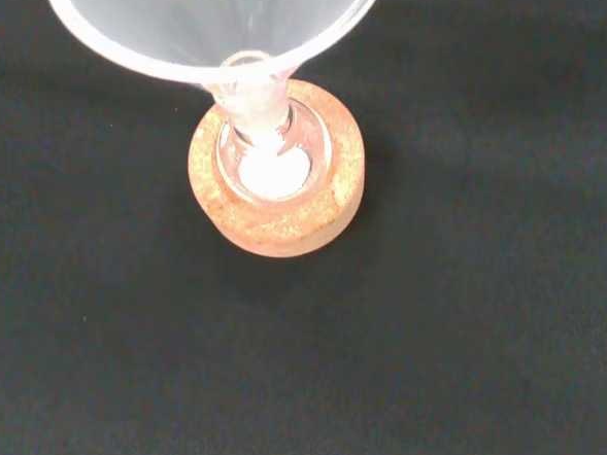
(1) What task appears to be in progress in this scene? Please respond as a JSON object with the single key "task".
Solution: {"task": "setting up a funnel over a glass vessel, apparently for filling it"}
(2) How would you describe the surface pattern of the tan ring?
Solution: The tan ring has a mottled, speckled surface.
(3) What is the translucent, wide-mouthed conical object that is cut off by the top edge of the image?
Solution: It is a funnel.
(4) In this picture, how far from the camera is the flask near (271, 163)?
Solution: 26.5 cm
